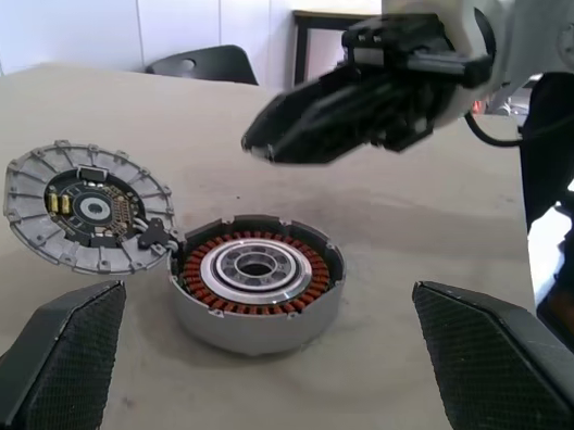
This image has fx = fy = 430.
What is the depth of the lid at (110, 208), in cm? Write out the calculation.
Physical size ≈ 8.6 cm
Endpoints: (5, 202), (173, 212)
Size in the image = √((173 − 5)² + (212 − 202)²) = 168 px
Distance = focal length × physical size / size in the image = 430 × 8.6 / 168 = 22.0 cm
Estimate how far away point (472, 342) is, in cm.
7.7
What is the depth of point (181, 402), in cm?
18.7
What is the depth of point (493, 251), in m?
0.28
